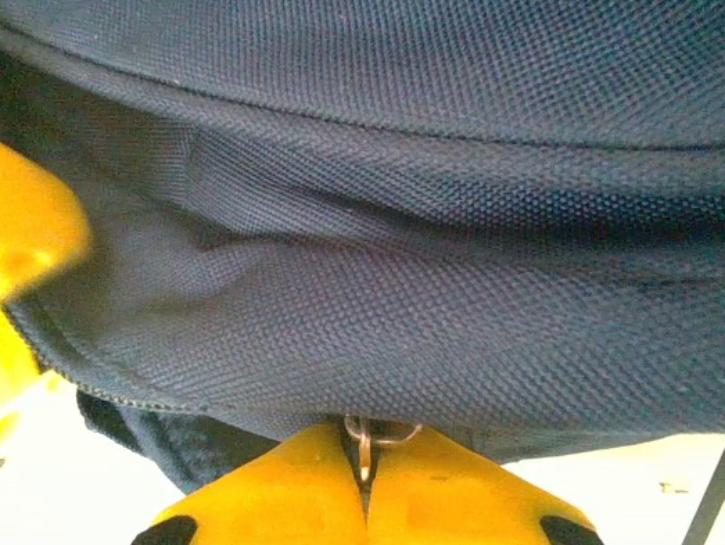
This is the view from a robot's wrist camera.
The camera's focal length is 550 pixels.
Input: Distance from camera to point column 562, row 90: does it exceed 5.6 in? True or false?
Output: false
Input: Depth-wise, which is further back, point column 101, row 498 or point column 380, row 215?
Output: point column 101, row 498
Input: Is point column 664, row 540 nearer than 3 in to the camera or not? True or false?
Output: false
Input: How far away from the viewer does point column 381, row 110 sit?
Output: 3.0 in
